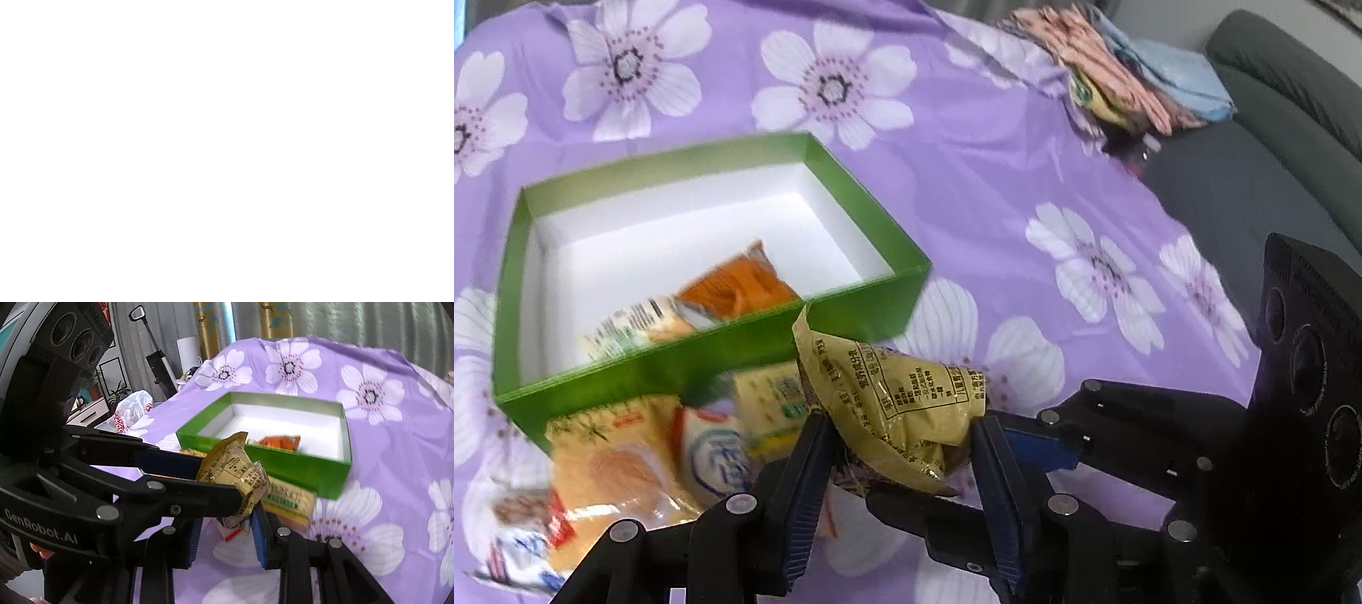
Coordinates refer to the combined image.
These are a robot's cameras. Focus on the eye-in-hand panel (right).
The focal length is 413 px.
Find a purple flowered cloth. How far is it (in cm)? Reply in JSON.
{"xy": [975, 184], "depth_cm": 49.9}
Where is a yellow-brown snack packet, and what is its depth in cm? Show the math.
Location: (902, 404)
Edges: (854, 454), (896, 352)
Size in the image = √((896 − 854)² + (454 − 352)²) = 110 px
Actual size ≈ 3.3 cm
Distance from the camera = focal length × actual size ÷ size in the image = 413 × 3.3 ÷ 110 = 12.4 cm
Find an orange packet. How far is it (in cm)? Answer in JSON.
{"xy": [738, 287], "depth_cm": 22.5}
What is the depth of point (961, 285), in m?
0.368
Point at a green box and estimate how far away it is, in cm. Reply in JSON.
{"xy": [708, 358], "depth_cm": 19.8}
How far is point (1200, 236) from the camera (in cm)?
60.8
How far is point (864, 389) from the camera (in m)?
0.118
